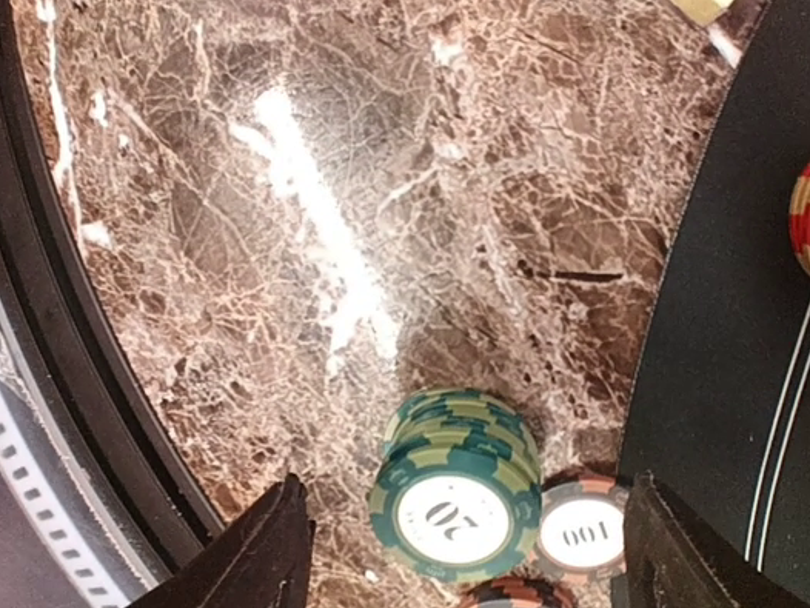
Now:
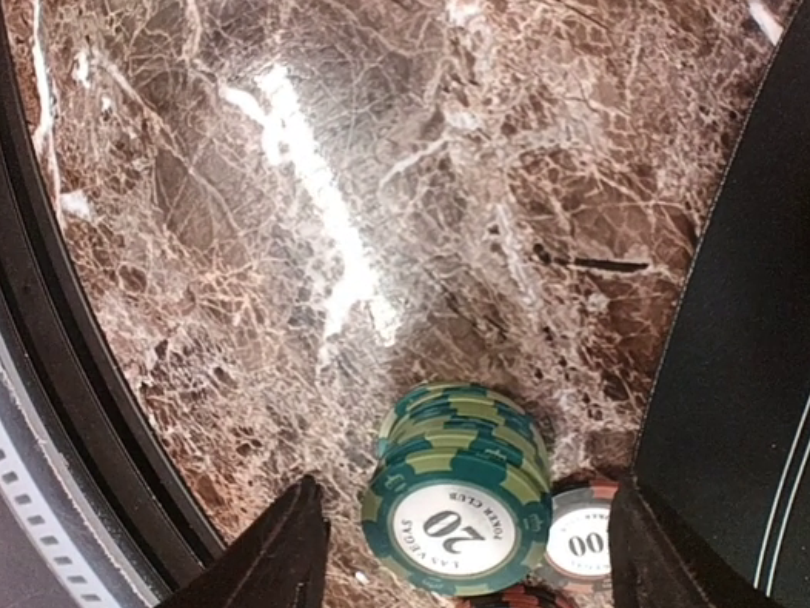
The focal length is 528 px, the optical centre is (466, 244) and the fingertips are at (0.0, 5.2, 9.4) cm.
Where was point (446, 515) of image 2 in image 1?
[445, 505]
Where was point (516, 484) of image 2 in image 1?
[507, 475]
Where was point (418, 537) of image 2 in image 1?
[420, 527]
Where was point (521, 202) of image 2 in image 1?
[504, 223]
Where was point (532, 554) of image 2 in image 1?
[524, 541]
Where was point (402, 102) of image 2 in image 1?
[395, 136]
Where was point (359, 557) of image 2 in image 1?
[368, 556]
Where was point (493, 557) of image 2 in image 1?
[489, 545]
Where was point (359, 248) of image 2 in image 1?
[361, 269]
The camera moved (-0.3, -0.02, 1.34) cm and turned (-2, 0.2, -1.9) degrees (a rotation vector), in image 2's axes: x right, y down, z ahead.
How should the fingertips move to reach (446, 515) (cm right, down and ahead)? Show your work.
In image 1: (445, 505)
Lens distortion: large, but it has little effect on this depth
Without the rotation = (445, 505) rotated by (2, -0.2, 1.9) degrees = (435, 482)
Disparity in y = 482 - 515 = -33 px
Pixels from centre = 482 - 244 = 238 px
Depth = (focal length · move down - pixels from centre · move ahead) / disparity = (528 · (-0.02) - 238 · 1.34) / (-33) = (-10.56 - 318.92) / (-33) = -329.48 / (-33) = 10.0 cm
Right of the camera ≈ -0.4 cm
Down from the camera ≈ 5.6 cm
Offset = (right, down, depth) - fingertips = (-0.4, 5.6, 10.0) - (0.0, 5.2, 9.4) = (-0.4, 0.4, 0.6) cm
Between the fingers? yes
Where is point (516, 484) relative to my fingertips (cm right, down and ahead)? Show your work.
In image 1: (507, 475)
Lens distortion: large, but it has little effect on this depth
Without the rotation = (507, 475) rotated by (2, -0.2, 1.9) degrees = (497, 454)
Disparity in y = 454 - 484 = -30 px
Pixels from centre = 454 - 244 = 210 px
Depth = (focal length · move down - pixels from centre · move ahead) / disparity = (528 · (-0.02) - 210 · 1.34) / (-30) = (-10.56 - 281.4) / (-30) = -291.96 / (-30) = 9.7 cm
Right of the camera ≈ 1.0 cm
Down from the camera ≈ 4.8 cm
Offset = (right, down, depth) - fingertips = (1.0, 4.8, 9.7) - (0.0, 5.2, 9.4) = (1.0, -0.4, 0.3) cm
Between the fingers? maybe
